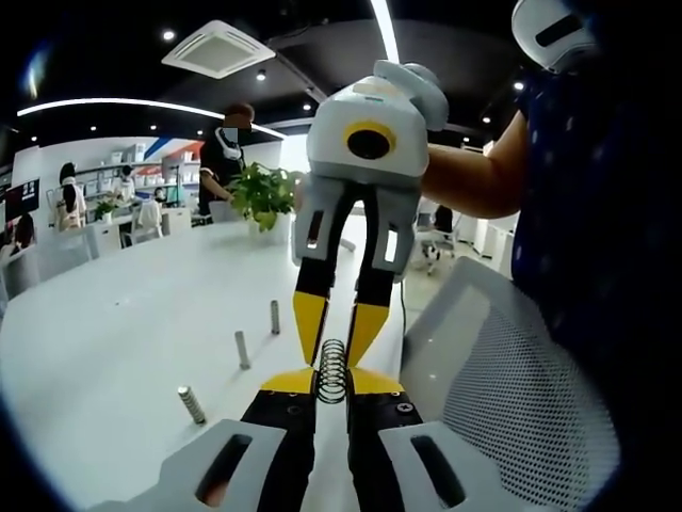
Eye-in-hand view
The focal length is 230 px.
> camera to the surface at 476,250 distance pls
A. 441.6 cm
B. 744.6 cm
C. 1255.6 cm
A
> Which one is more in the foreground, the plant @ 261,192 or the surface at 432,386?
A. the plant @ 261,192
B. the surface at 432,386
B
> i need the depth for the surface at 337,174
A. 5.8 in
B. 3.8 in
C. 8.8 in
A
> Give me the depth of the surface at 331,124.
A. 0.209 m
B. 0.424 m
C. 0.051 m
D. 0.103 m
D
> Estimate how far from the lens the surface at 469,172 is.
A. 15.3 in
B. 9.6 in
B
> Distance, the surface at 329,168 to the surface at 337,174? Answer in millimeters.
9 mm.
